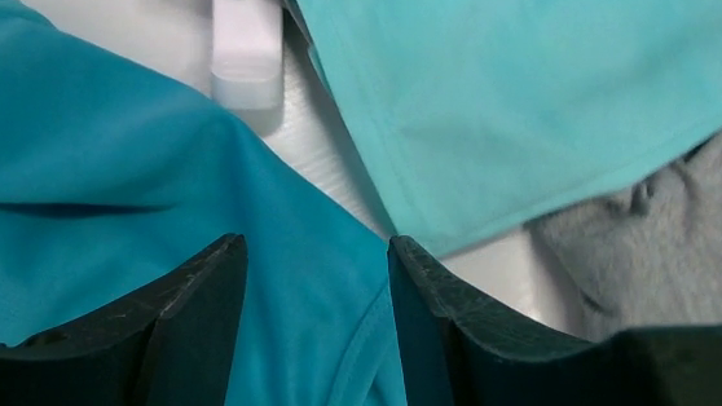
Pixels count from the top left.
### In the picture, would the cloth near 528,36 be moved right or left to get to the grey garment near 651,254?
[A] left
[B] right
B

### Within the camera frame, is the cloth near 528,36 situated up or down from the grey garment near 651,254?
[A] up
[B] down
A

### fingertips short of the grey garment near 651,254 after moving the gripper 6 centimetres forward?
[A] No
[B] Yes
A

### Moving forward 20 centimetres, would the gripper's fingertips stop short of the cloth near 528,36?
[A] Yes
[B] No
B

